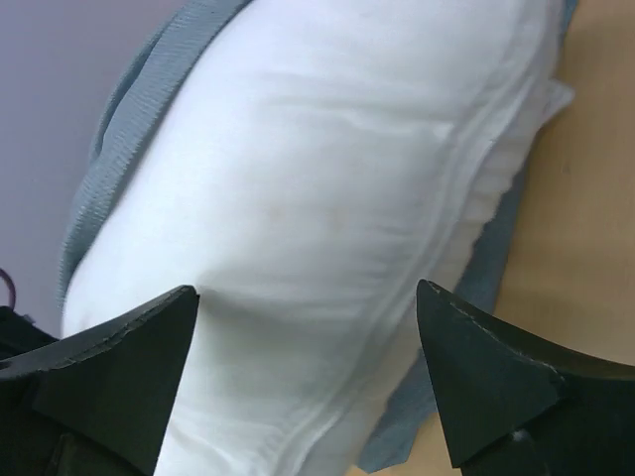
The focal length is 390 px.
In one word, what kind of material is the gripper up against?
Fabric
Between point (541, 200) and the pillow at (327, 198), which is nearer the lens?
pillow at (327, 198)
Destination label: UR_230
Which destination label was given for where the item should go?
UR_230
What depth does the camera see point (304, 236) at (mm)? Digits only.
155
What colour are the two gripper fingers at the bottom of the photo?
The gripper fingers are black.
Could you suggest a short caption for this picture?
Robot gripper reaching toward soft white fabric
